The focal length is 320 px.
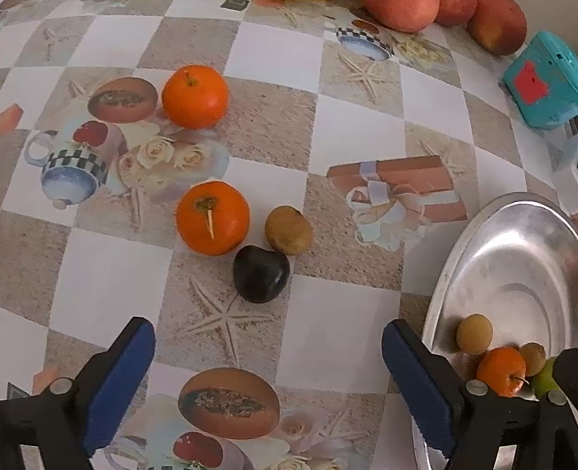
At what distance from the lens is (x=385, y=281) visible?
0.581 feet

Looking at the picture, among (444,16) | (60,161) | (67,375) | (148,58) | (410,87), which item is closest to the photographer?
(67,375)

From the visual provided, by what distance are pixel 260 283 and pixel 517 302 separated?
195 millimetres

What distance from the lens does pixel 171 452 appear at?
0.131m

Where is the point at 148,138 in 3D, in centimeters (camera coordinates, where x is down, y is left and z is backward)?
(-5.9, 8.5, -17.4)

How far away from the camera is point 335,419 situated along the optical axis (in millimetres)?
152

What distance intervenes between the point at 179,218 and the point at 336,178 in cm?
9.5

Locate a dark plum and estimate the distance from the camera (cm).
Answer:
[261,274], 14.7 cm

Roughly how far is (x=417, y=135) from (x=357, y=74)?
6.3 cm

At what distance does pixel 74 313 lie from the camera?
5.56 inches

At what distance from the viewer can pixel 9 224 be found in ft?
0.472

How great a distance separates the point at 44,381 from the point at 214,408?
10.1cm

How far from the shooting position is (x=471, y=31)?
0.268 meters

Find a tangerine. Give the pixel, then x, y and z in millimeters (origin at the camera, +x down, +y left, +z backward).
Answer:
(212, 218), at (-7, 34, -138)

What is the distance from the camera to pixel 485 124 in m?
0.228

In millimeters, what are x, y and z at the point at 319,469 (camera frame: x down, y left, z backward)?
(131, -20, -142)

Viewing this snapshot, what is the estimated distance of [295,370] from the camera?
156mm

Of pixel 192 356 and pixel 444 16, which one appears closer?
pixel 192 356

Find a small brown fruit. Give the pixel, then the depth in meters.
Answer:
(289, 230), 0.154 meters

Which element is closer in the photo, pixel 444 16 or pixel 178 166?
pixel 178 166
